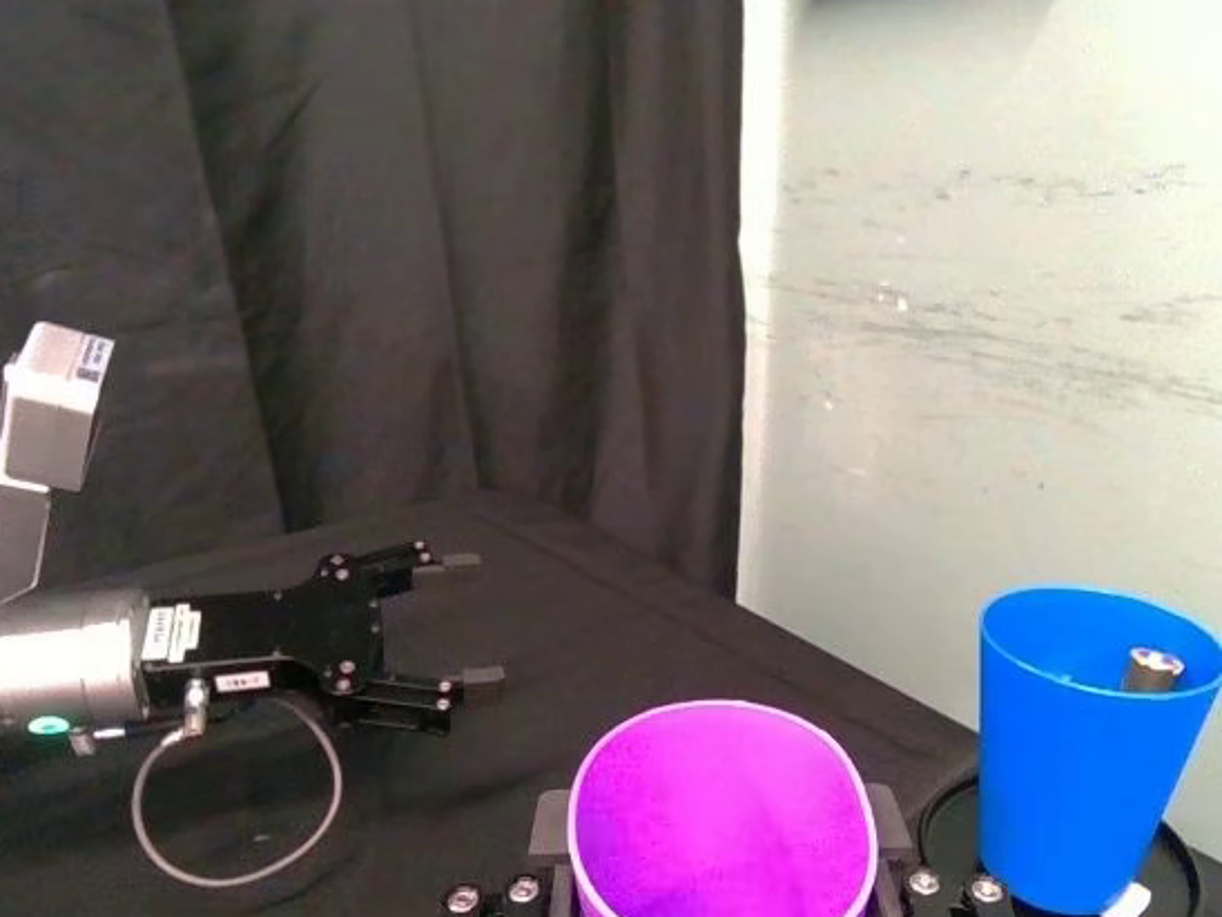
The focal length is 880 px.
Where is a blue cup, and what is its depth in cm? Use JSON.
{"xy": [1084, 757], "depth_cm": 22.4}
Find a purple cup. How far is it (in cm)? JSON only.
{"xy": [723, 842], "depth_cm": 17.0}
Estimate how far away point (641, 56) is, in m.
0.83
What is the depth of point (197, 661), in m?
0.37
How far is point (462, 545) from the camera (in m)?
0.79
